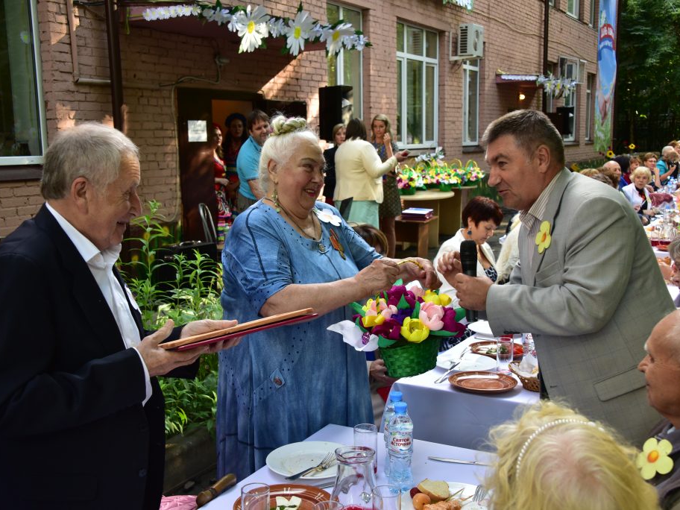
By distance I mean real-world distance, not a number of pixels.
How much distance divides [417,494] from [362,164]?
21.2 ft

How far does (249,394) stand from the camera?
2637 mm

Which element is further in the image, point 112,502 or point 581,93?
point 581,93

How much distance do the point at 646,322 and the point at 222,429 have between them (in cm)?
173

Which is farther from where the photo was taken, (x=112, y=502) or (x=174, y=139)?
(x=174, y=139)

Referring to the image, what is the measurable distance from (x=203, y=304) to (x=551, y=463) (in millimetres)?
4131

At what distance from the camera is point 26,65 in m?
6.67

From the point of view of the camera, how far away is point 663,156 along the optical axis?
14.7 meters

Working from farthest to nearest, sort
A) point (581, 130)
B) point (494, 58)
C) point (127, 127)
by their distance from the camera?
point (581, 130)
point (494, 58)
point (127, 127)

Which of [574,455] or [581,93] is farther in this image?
[581,93]

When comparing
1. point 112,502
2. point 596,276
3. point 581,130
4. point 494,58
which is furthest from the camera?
point 581,130

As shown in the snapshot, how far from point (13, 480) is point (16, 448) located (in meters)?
0.09

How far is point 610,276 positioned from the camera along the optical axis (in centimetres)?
225

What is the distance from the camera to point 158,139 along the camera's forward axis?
803 cm

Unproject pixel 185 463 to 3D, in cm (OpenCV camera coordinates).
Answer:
(-97, 131, 404)

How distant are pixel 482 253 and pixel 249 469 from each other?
10.8 feet

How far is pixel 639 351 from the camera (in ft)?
7.64

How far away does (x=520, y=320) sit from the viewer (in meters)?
2.38

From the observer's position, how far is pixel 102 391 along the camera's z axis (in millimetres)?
1675

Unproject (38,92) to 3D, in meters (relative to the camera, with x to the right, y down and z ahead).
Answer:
(-3.17, -1.71, 6.75)

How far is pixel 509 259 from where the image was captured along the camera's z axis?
17.6ft

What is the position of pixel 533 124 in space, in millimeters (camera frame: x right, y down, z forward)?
(733, -493, 2459)

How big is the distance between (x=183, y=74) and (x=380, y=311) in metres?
6.78
